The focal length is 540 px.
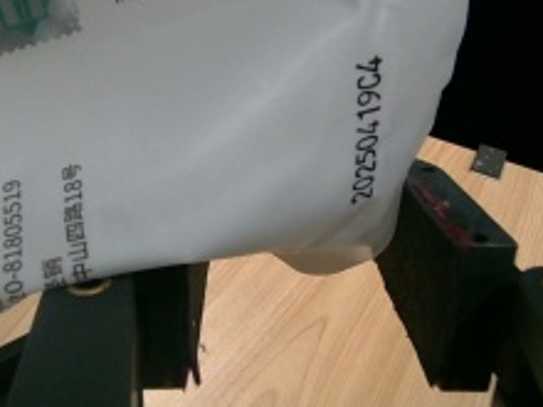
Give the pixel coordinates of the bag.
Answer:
(92, 57)

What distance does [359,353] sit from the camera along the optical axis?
24.3 cm

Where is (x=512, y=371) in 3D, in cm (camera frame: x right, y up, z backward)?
(3.2, -2.2, -7.5)

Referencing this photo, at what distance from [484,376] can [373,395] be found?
0.513 ft

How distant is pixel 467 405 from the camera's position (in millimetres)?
228

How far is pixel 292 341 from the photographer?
0.800ft

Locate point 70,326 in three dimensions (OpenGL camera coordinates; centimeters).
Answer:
(-2.3, -1.4, -6.2)

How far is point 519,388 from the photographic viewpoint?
0.07 metres

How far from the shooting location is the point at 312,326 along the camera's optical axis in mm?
253

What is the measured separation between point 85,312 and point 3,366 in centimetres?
1.4

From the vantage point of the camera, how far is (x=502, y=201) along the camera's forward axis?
1.192 ft

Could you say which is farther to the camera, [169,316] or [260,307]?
[260,307]

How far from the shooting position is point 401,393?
0.23 meters

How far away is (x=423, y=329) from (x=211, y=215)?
0.04 m

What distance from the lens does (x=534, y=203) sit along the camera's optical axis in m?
0.37

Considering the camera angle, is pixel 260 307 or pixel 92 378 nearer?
pixel 92 378

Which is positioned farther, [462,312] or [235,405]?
[235,405]
